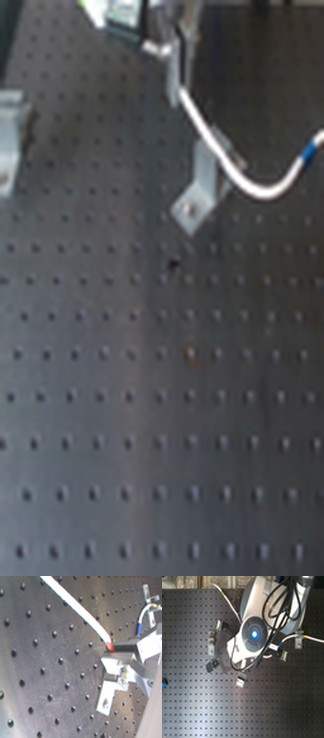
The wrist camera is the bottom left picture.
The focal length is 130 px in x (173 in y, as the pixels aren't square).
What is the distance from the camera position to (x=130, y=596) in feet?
0.82

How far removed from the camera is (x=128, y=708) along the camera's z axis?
23.5cm

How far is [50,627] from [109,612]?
0.346 ft

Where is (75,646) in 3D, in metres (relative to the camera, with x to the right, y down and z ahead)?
(-0.006, -0.010, 0.166)

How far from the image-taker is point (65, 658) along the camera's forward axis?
157 millimetres

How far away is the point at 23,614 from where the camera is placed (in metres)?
0.13

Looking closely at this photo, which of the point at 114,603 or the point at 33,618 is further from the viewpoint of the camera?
the point at 114,603

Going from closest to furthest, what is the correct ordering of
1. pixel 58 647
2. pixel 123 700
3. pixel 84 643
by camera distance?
pixel 58 647 → pixel 84 643 → pixel 123 700

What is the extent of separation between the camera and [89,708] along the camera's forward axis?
0.18 meters

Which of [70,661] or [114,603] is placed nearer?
[70,661]

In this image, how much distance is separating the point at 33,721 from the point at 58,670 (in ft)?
0.17

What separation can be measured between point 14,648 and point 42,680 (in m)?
0.04

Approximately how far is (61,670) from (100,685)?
0.219ft

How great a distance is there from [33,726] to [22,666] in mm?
50

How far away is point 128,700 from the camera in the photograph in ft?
0.77

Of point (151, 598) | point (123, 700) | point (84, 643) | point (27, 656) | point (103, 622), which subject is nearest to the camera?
point (27, 656)

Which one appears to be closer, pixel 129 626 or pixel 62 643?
pixel 62 643

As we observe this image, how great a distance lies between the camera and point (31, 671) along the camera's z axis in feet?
0.44

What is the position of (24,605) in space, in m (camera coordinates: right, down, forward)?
(-0.059, -0.041, 0.129)

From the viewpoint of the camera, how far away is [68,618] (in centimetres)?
16.2

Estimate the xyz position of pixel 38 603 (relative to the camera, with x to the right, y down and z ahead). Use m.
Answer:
(-0.046, -0.045, 0.139)

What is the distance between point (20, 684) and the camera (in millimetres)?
130
